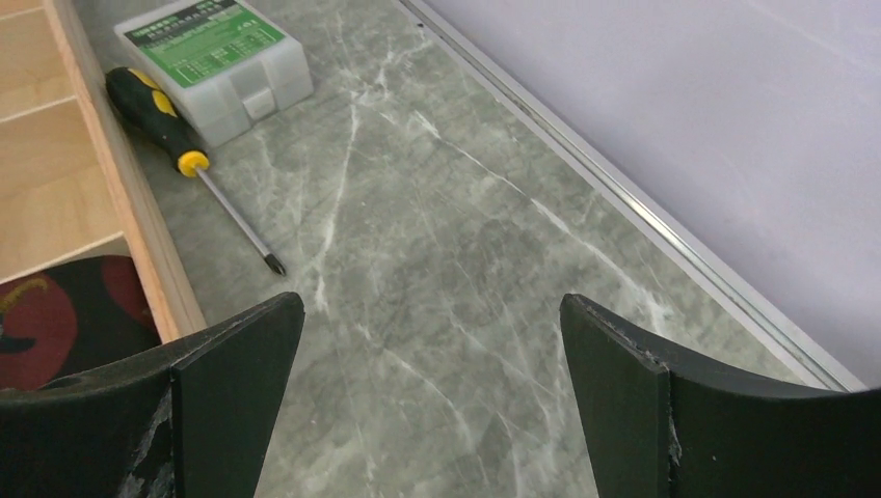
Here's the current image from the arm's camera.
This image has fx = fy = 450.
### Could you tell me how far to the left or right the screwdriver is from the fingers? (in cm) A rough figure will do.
Left 19 centimeters

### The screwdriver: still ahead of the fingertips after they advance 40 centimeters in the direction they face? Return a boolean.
False

